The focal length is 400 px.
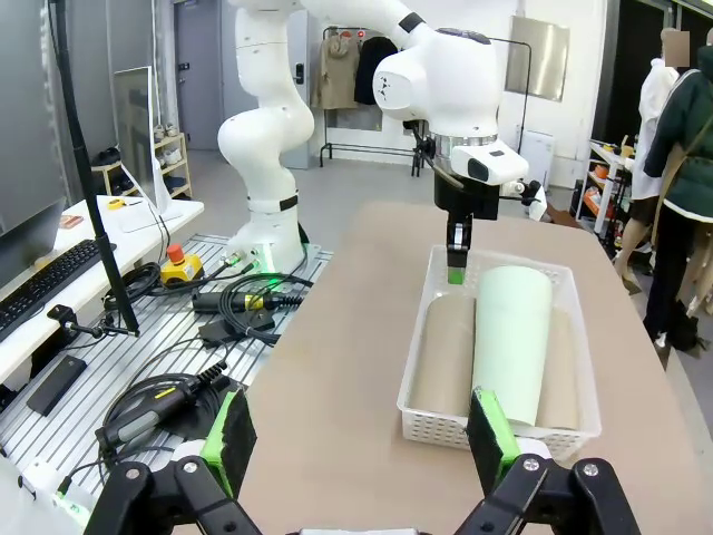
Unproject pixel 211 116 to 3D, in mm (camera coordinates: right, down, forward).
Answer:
(-1641, -1849, 4074)

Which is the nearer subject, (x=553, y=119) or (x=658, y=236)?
(x=658, y=236)

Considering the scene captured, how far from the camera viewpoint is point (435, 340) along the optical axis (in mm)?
433

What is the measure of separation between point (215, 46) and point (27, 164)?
258.1 cm

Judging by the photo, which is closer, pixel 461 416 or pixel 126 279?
pixel 461 416

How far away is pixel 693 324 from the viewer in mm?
1709

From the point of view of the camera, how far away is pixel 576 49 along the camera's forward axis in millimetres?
2956

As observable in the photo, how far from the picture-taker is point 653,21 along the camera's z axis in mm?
2579

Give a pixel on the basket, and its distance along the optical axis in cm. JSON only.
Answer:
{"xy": [416, 343], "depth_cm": 45.2}

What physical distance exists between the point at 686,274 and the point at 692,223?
51.6 cm

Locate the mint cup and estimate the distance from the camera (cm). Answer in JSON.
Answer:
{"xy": [513, 332], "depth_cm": 37.1}

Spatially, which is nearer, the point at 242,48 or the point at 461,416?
the point at 461,416

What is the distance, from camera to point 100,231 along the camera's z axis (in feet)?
1.779

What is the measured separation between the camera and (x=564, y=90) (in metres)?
3.189

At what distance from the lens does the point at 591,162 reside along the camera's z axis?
2794 millimetres

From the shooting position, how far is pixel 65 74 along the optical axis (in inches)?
15.76

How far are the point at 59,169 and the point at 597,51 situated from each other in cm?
454.0

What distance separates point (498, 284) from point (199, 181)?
145.10 inches

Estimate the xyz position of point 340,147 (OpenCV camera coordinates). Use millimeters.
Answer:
(-181, -1370, 3987)
